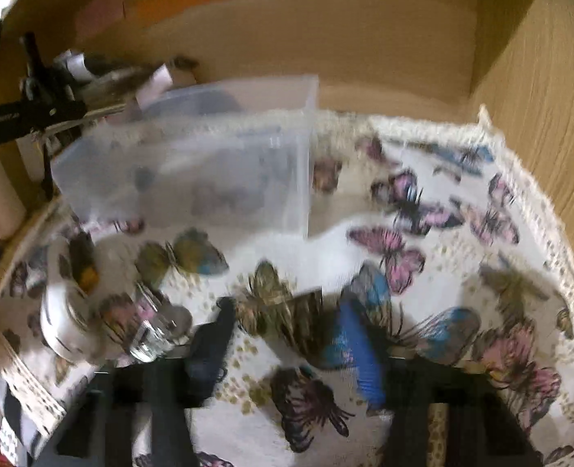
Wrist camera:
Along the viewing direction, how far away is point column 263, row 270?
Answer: 15.4 cm
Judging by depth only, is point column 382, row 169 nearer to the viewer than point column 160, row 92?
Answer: Yes
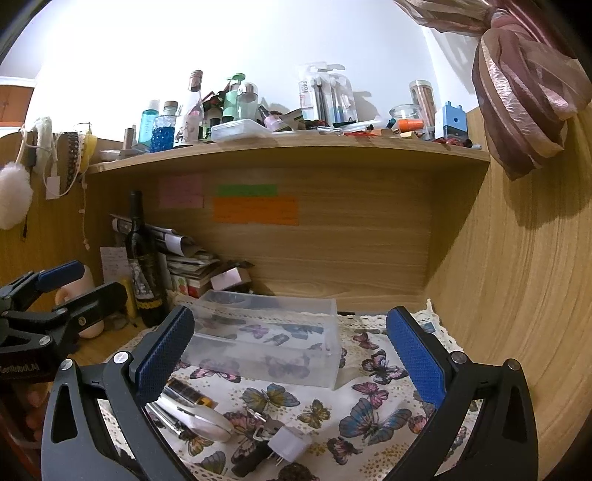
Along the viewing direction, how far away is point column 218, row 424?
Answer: 18.3 cm
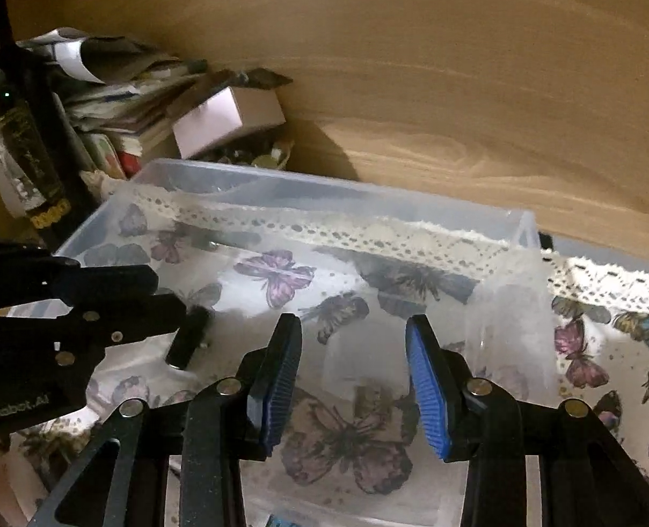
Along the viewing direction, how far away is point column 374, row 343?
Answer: 19.2 cm
